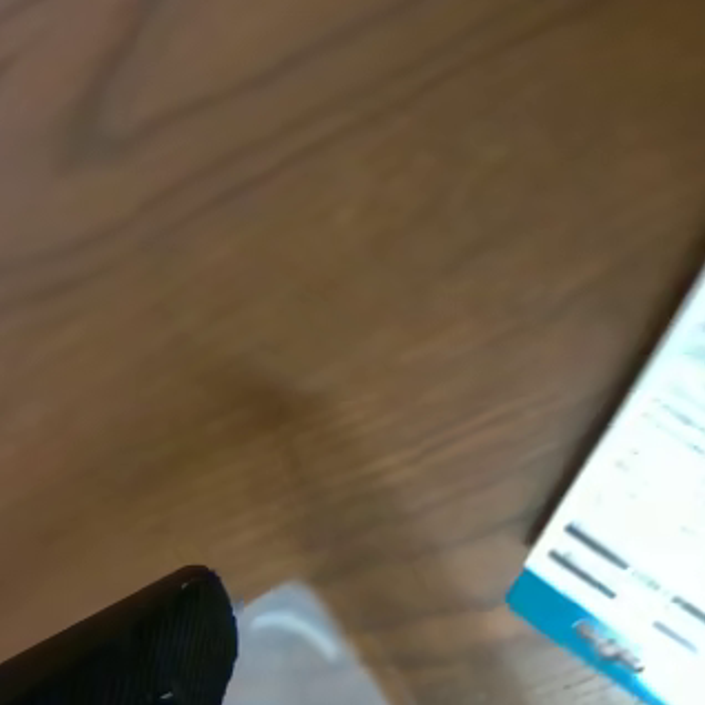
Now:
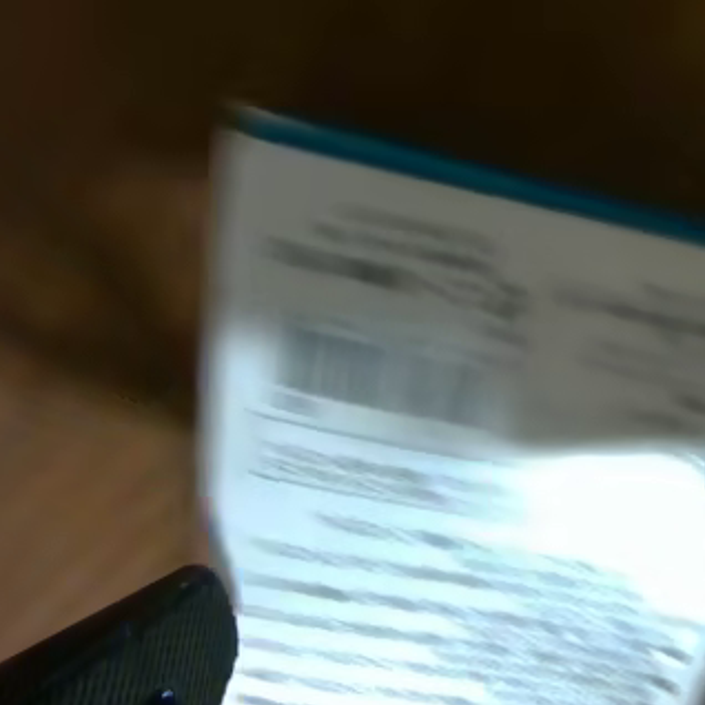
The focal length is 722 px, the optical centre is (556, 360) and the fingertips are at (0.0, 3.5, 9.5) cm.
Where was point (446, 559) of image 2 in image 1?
out of view
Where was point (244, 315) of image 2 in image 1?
out of view
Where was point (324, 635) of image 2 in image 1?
[671, 441]
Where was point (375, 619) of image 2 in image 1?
[698, 441]
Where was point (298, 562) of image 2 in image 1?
[679, 399]
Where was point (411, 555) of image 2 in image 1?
out of view
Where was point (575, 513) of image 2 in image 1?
out of view
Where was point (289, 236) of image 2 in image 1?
out of view
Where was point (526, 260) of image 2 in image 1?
out of view
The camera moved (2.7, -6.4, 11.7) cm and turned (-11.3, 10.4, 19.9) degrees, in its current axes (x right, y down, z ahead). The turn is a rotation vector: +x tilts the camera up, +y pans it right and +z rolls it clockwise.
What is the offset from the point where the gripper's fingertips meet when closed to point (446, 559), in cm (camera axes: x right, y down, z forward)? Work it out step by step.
In image 1: out of view, so can't triangulate
Estimated depth ~ 9.7 cm
Right of the camera = (x - centre x) * depth / focal length = (446 - 556) * 9.7 / 722 = -1.5 cm
Down from the camera = (y - centre y) * depth / focal length = (559 - 360) * 9.7 / 722 = 2.7 cm
From the fingertips = (right, down, depth) - fingertips = (-1.5, 2.7, 9.7) - (0.0, 3.5, 9.5) = (-1.5, -0.8, 0.2) cm
Between the fingers? maybe
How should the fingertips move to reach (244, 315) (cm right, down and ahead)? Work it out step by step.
In image 1: out of view, so can't triangulate
Estimated depth ~ 8.3 cm
Right of the camera = (x - centre x) * depth / focal length = (244 - 556) * 8.3 / 722 = -3.6 cm
Down from the camera = (y - centre y) * depth / focal length = (315 - 360) * 8.3 / 722 = -0.5 cm
From the fingertips = (right, down, depth) - fingertips = (-3.6, -0.5, 8.3) - (0.0, 3.5, 9.5) = (-3.6, -4.0, -1.2) cm
Between the fingers? no
